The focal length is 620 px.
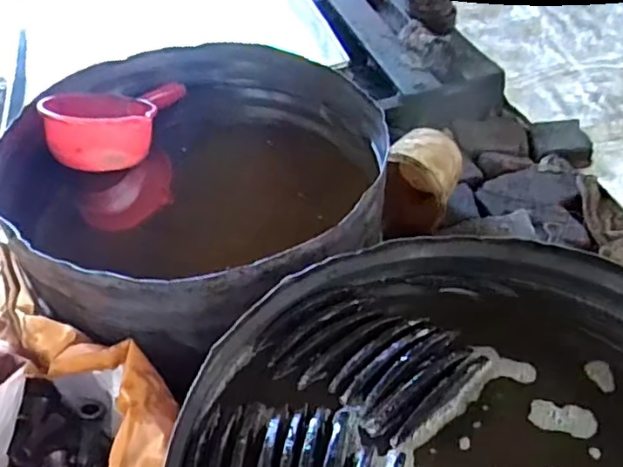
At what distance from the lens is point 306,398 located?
2.071 ft

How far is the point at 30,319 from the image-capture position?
73.6 centimetres

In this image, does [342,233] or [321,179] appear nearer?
[342,233]

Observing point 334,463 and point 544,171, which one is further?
point 544,171

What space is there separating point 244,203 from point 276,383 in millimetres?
475

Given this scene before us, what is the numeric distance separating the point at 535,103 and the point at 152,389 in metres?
1.116

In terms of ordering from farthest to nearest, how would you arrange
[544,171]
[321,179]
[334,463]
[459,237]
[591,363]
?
[544,171], [321,179], [459,237], [591,363], [334,463]

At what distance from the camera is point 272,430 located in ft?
1.955

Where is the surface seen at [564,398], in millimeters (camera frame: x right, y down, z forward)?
(254, 166, 631)

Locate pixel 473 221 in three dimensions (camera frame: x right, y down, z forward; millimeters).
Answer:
(284, -21, 1093)

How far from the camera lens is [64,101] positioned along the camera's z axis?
3.029 feet

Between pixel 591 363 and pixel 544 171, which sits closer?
pixel 591 363

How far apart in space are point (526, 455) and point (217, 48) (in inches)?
28.92

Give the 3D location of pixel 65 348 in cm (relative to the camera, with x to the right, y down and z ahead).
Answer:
(-29.1, 13.6, 72.2)

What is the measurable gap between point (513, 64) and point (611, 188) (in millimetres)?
447

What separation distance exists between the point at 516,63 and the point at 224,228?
0.890m

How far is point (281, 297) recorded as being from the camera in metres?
0.675

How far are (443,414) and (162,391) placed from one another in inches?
11.84

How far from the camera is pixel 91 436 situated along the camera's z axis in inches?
32.89

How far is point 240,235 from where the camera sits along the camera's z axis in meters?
1.069

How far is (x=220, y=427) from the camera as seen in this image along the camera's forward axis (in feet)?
1.980

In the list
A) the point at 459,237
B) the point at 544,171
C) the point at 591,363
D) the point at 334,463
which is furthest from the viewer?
the point at 544,171

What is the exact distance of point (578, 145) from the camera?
1.243 meters
